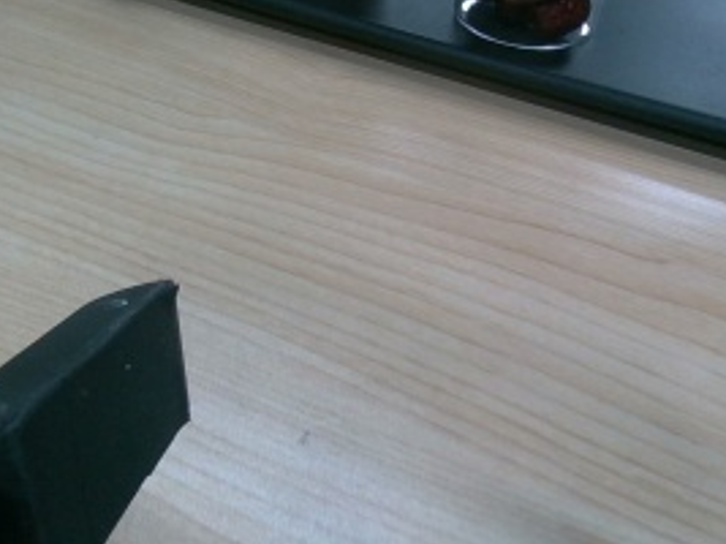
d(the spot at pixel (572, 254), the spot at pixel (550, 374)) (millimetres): 44
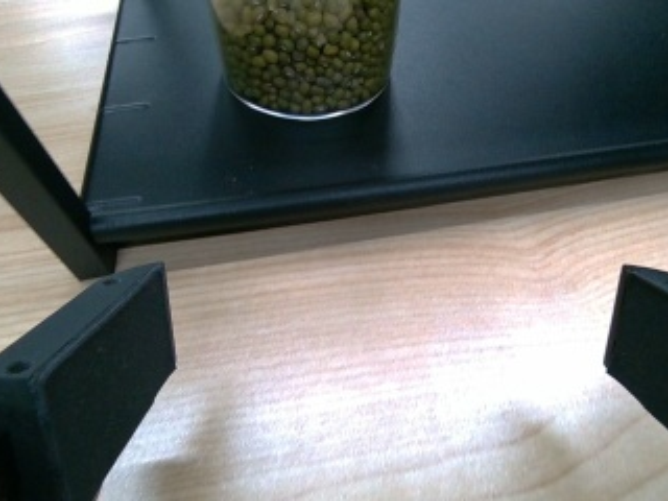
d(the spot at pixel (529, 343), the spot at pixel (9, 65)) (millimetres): 236
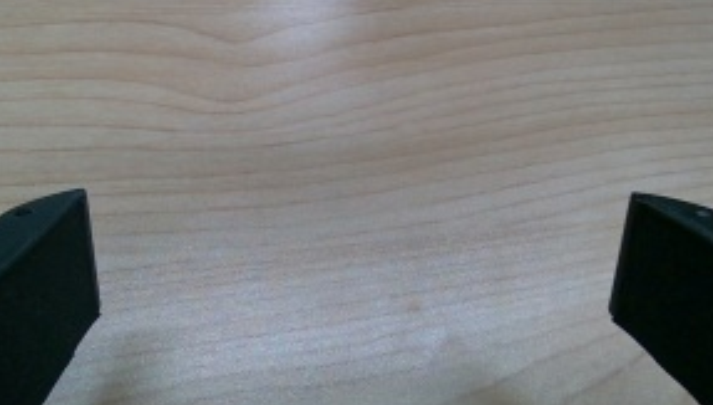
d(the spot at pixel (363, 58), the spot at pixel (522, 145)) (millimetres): 53
